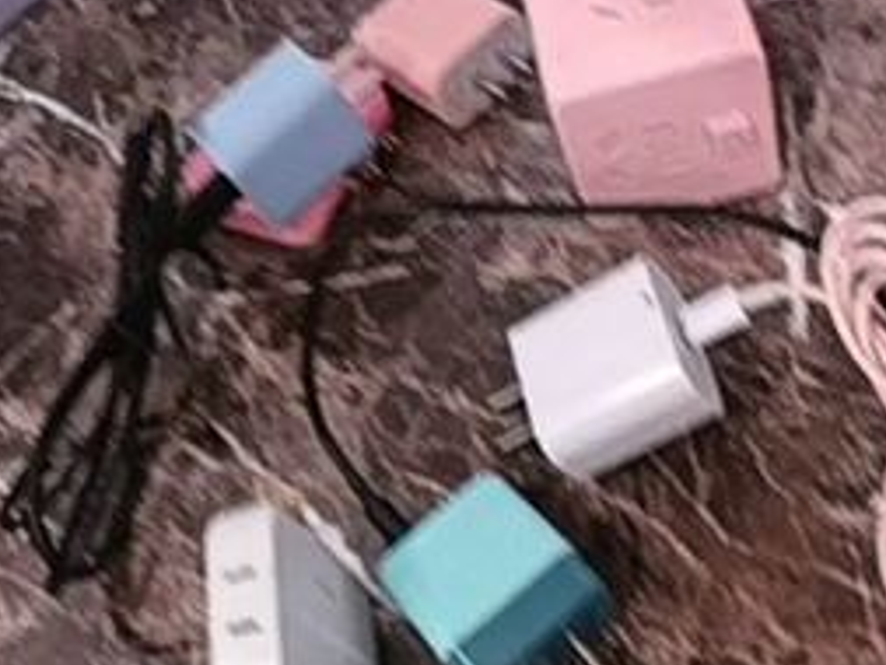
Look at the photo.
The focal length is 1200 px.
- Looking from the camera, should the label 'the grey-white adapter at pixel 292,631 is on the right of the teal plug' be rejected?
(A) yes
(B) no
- A
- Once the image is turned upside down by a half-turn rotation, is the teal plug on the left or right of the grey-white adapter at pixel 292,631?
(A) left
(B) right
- A
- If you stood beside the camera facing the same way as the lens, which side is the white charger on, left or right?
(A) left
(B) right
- B
